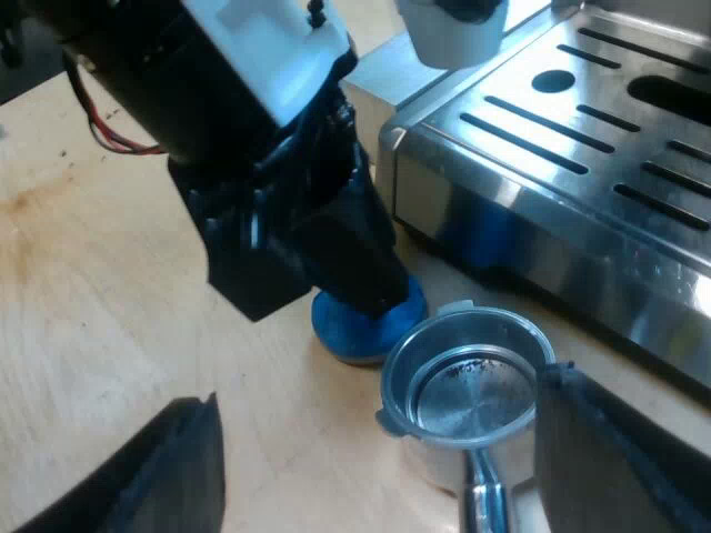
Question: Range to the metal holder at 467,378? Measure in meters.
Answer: 0.253 meters

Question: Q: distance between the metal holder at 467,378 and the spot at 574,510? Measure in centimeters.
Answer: 15.2 centimeters

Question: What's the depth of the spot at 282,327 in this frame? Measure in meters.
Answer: 0.316 meters

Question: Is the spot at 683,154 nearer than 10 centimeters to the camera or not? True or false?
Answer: false

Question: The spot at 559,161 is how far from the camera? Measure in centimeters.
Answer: 26.6 centimeters

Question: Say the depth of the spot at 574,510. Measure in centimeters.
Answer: 10.1 centimeters

